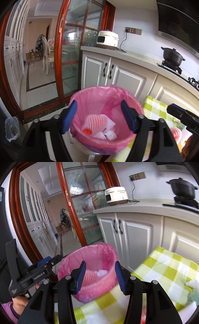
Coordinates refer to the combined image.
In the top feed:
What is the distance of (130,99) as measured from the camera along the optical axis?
276 mm

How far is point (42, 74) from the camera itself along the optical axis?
170.9 centimetres

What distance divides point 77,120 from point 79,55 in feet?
3.242

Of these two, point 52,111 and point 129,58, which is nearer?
point 129,58

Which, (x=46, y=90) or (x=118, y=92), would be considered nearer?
(x=118, y=92)

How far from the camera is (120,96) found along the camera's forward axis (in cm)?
30.8

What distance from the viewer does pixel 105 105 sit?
35.5cm

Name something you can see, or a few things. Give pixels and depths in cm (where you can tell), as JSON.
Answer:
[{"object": "pink bag", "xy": [99, 94], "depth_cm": 32.6}, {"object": "rice cooker", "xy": [107, 40], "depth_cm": 78.2}, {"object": "clear plastic bag", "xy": [12, 127]}, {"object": "red-framed glass sliding door", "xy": [69, 50]}, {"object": "orange scrap", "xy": [87, 131]}, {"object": "green-checked tablecloth", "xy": [156, 109], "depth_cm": 31.4}]

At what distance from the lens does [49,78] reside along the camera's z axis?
1605mm

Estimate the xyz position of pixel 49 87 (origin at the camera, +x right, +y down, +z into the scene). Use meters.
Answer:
(-0.986, 0.118, 1.306)

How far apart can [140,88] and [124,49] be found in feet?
2.488

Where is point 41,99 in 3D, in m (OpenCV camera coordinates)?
(-0.954, 0.288, 0.991)

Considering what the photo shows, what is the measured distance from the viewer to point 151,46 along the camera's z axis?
767 mm

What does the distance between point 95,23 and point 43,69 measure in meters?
2.027

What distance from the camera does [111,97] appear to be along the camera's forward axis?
0.328m

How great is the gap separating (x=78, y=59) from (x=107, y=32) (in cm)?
53.8

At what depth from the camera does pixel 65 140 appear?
0.573 m
